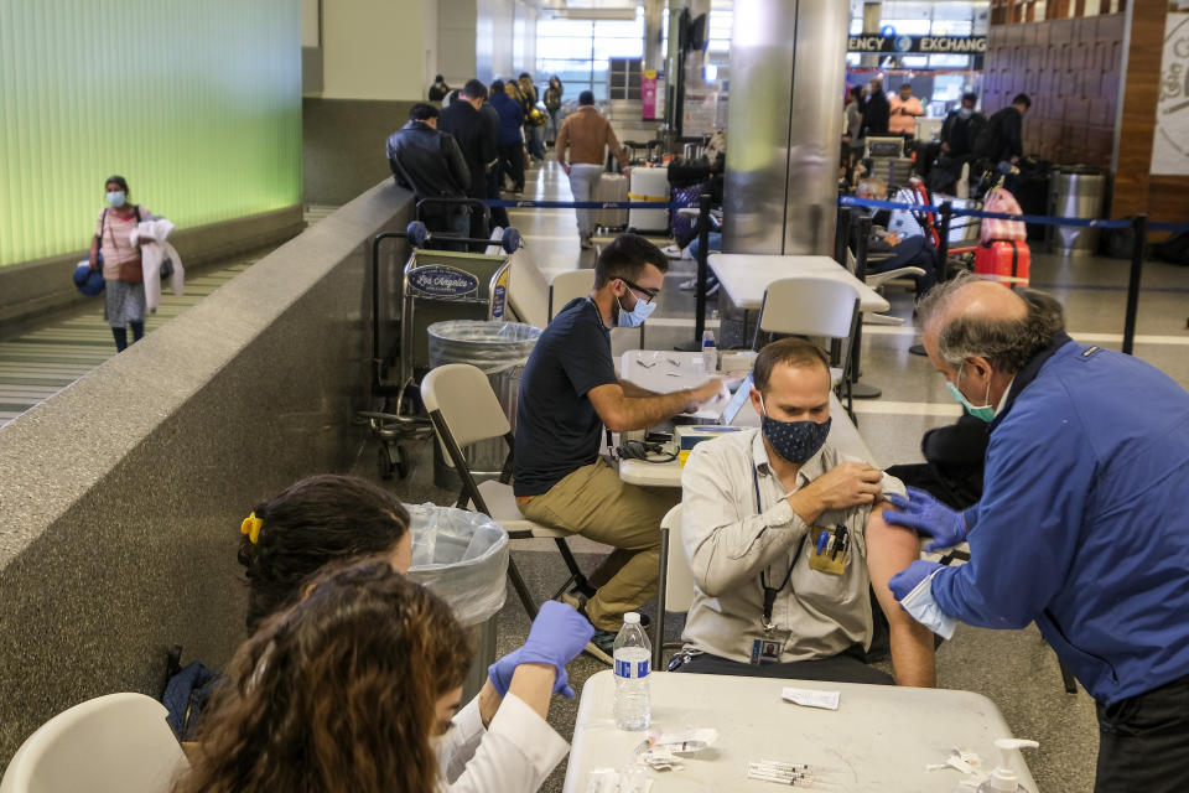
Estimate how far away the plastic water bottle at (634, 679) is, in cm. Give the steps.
Edge pixels: (633, 612), (633, 731)
Actual size ≈ 22.3 cm
Size in the image = 731 − 612 = 119 px
Focal length ≈ 1300 px
Distance from the camera = focal length × actual size / size in the image = 1300 × 22.3 / 119 = 243.6 cm
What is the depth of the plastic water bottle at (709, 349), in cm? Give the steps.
Edge pixels: (708, 330), (711, 373)
Actual size ≈ 17.7 cm
Size in the image = √((711 − 708)² + (373 − 330)²) = 43 px
Distance from the camera = focal length × actual size / size in the image = 1300 × 17.7 / 43 = 535.1 cm
